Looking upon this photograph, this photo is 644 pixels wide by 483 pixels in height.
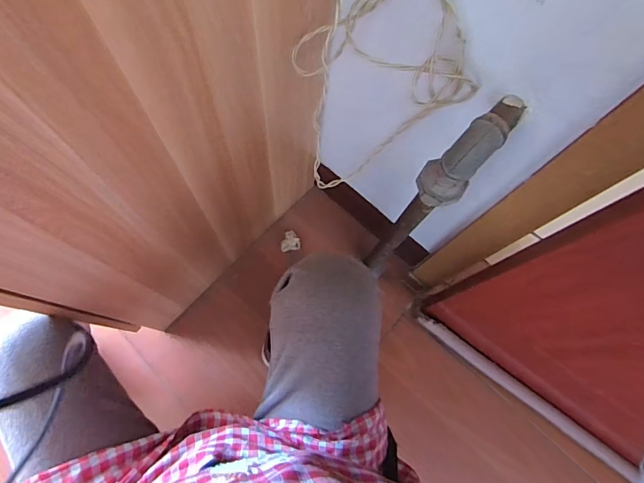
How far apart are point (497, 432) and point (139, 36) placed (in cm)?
94.5

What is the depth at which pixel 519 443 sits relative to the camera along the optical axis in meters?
0.856

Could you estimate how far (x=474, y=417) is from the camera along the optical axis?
88.4cm

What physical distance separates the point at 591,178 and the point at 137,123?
1.548 ft

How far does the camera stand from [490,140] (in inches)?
17.09

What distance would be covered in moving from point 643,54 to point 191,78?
0.385 metres

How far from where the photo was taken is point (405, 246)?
992 mm

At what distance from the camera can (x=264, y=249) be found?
0.980 meters

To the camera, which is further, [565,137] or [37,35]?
[565,137]

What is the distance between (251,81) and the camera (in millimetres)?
490

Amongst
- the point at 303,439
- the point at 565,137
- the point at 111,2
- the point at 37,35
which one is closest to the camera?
the point at 37,35

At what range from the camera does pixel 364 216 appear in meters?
0.960

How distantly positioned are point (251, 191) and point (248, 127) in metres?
0.190

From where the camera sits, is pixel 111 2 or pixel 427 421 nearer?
pixel 111 2

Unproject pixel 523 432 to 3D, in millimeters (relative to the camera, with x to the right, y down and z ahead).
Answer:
(408, 390, 857)

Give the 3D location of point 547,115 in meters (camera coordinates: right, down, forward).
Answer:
(0.233, -0.131, 0.440)

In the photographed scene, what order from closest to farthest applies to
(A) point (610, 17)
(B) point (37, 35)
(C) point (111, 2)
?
(B) point (37, 35), (C) point (111, 2), (A) point (610, 17)

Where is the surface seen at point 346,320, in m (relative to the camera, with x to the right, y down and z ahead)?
(0.027, 0.092, 0.475)

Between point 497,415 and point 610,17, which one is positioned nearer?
point 610,17

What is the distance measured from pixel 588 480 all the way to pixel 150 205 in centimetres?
91.7

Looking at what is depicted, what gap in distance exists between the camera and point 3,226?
0.336m

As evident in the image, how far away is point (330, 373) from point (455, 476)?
0.582 m

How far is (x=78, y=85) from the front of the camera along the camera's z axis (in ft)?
0.972
